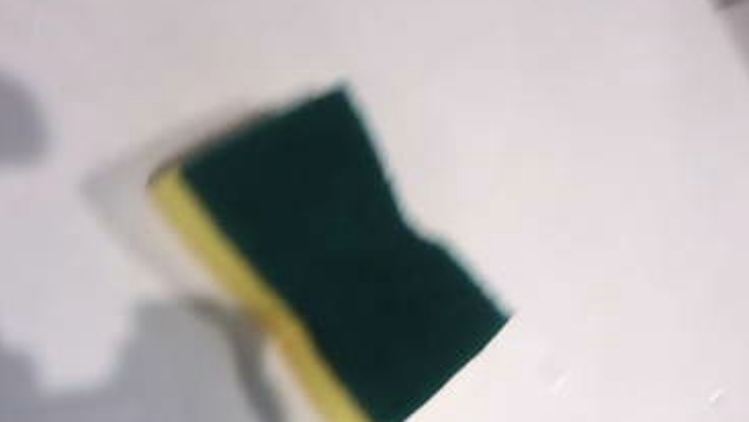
Q: Need to know how long the sponge is before moving on.
A: approximately 10.3 centimeters
Q: Quick check: the sponge wider than 3 centimeters?
A: yes
Q: Estimate the distance from the camera to the sponge.
A: approximately 29.5 centimeters
